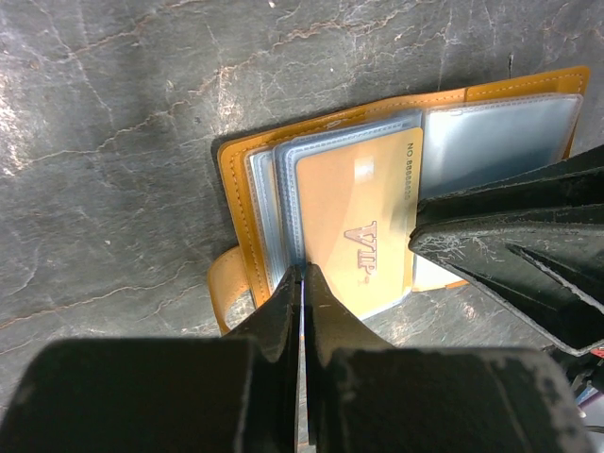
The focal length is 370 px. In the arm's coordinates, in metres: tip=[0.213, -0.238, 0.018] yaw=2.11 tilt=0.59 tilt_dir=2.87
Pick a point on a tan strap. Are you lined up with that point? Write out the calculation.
Tan strap: at (227, 284)
Spot straight below the gripper: (289, 261)
Offset right in the picture ≈ -0.028 m
Offset up in the picture ≈ -0.001 m
Picture right, in the arm's axes = (cos(yaw), sin(yaw)) = (cos(2.11), sin(2.11)) = (-0.513, 0.858)
Picture up, in the arm's axes = (-sin(yaw), cos(yaw)) = (-0.858, -0.513)
Move = offset right × picture right + offset up × picture up = -0.028 × (-0.513, 0.858) + (-0.001) × (-0.858, -0.513) = (0.015, -0.024) m
Target = tip + move = (0.213, -0.238) + (0.015, -0.024) = (0.228, -0.262) m
Length of the move = √(0.015² + (-0.024)²) = 0.028 m
Lined up (within 0.02 m)? 0.028 ≥ 0.02, so no
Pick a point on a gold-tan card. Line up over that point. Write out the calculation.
Gold-tan card: at (354, 227)
Spot straight below the gripper: (289, 261)
Offset right in the picture ≈ 0.023 m
Offset up in the picture ≈ 0.018 m
Picture right, in the arm's axes = (cos(yaw), sin(yaw)) = (cos(2.11), sin(2.11)) = (-0.513, 0.858)
Picture up, in the arm's axes = (-sin(yaw), cos(yaw)) = (-0.858, -0.513)
Move = offset right × picture right + offset up × picture up = 0.023 × (-0.513, 0.858) + 0.018 × (-0.858, -0.513) = (-0.027, 0.010) m
Target = tip + move = (0.213, -0.238) + (-0.027, 0.010) = (0.186, -0.228) m
Length of the move = √((-0.027)² + 0.010²) = 0.029 m
Lined up before the move (within 0.02 m)? 0.029 ≥ 0.02, so no
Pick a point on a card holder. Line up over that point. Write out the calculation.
Card holder: at (237, 180)
Spot straight below the gripper: (289, 261)
Offset right in the picture ≈ -0.021 m
Offset up in the picture ≈ 0.041 m
Picture right, in the arm's axes = (cos(yaw), sin(yaw)) = (cos(2.11), sin(2.11)) = (-0.513, 0.858)
Picture up, in the arm's axes = (-sin(yaw), cos(yaw)) = (-0.858, -0.513)
Move = offset right × picture right + offset up × picture up = -0.021 × (-0.513, 0.858) + 0.041 × (-0.858, -0.513) = (-0.024, -0.039) m
Target = tip + move = (0.213, -0.238) + (-0.024, -0.039) = (0.189, -0.277) m
Length of the move = √((-0.024)² + (-0.039)²) = 0.046 m
Lined up before the move (within 0.02 m)? 0.046 ≥ 0.02, so no
